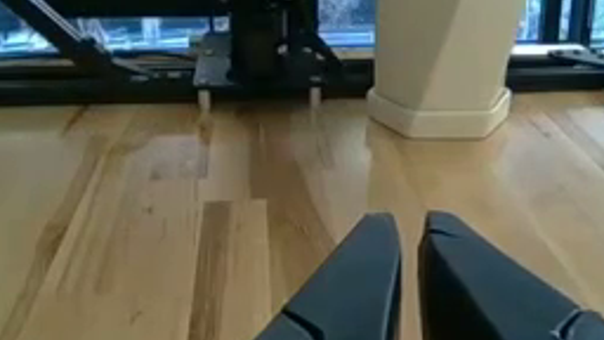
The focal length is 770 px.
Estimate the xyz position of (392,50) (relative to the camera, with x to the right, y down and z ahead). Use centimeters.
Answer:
(7.9, -10.3, 65.6)

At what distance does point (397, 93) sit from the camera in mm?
669

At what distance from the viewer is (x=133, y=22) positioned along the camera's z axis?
1064mm

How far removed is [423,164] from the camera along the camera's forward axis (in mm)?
613

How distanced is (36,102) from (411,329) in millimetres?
480

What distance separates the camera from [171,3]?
3.427 feet

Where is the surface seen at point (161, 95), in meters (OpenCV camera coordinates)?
(-0.135, -0.073, 0.753)

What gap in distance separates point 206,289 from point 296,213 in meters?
0.106

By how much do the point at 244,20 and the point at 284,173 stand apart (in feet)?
0.654

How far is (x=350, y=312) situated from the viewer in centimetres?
7.6

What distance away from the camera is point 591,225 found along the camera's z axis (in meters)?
0.518

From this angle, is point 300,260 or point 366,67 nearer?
point 300,260

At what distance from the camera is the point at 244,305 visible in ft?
1.435

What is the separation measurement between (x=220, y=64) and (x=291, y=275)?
1.192 feet

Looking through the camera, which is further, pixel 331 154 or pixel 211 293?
pixel 331 154

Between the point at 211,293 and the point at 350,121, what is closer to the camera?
the point at 211,293

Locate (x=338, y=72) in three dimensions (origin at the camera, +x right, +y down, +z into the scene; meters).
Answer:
(0.038, -0.099, 0.772)

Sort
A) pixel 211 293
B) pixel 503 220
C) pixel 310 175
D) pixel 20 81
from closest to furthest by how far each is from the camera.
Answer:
pixel 211 293 → pixel 503 220 → pixel 310 175 → pixel 20 81

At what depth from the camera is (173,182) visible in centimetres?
58.3

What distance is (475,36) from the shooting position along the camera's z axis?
61.8 cm

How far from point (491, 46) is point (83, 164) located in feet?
1.126

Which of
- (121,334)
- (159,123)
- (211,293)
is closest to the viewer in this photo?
(121,334)

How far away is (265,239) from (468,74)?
0.793ft
